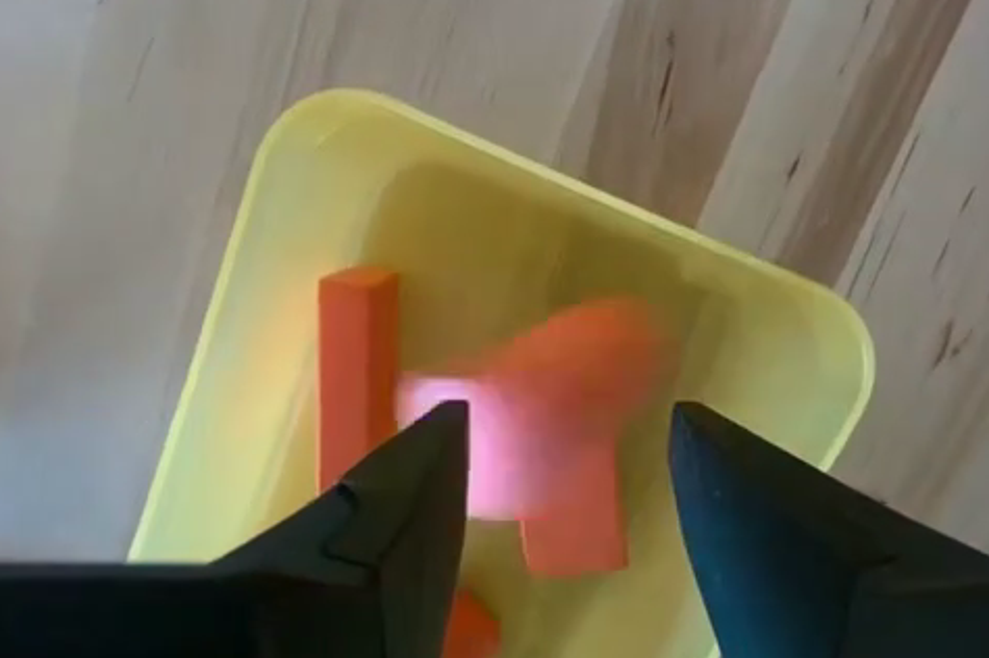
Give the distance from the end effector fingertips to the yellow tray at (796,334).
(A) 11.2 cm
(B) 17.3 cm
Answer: A
